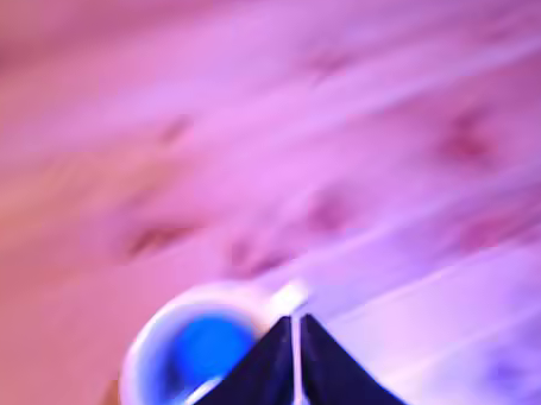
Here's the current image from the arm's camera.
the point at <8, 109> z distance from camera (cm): 42.4
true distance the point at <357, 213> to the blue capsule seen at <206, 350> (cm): 16.5
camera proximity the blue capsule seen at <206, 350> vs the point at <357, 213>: blue capsule seen at <206, 350>
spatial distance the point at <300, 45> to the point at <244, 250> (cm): 19.8
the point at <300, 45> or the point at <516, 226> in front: point at <516, 226>
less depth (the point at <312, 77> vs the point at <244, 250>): point at <244, 250>
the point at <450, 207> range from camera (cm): 39.6
